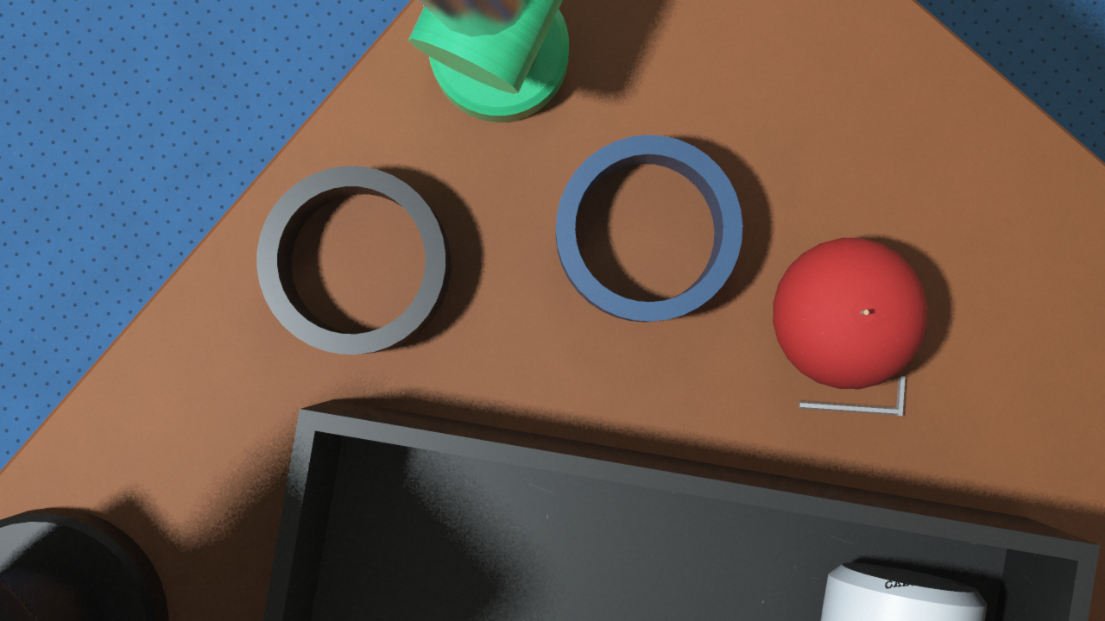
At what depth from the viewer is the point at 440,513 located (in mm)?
897

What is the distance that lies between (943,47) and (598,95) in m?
0.189

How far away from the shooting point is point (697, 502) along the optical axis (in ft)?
2.945

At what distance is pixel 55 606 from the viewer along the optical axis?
31.78 inches

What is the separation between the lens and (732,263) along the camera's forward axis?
0.855m

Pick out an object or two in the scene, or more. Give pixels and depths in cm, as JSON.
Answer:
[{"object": "hex key", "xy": [862, 408], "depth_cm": 89.8}]

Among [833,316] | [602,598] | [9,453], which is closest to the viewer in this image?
[833,316]

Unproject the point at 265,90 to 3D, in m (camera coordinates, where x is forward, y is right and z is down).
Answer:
(1.699, -0.292, -0.225)

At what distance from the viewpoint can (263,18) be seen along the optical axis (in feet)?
5.578

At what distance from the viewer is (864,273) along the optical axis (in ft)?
2.735

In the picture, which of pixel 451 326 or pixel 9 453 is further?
pixel 9 453

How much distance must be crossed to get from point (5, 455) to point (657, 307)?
104.7cm

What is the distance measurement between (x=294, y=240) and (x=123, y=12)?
2.939 ft

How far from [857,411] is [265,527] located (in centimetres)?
32.5

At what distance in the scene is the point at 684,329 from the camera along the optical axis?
0.902 m

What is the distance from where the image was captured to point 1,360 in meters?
1.695

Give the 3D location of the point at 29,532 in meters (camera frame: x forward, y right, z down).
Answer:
(0.865, -0.271, 0.115)

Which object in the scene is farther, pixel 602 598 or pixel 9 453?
pixel 9 453
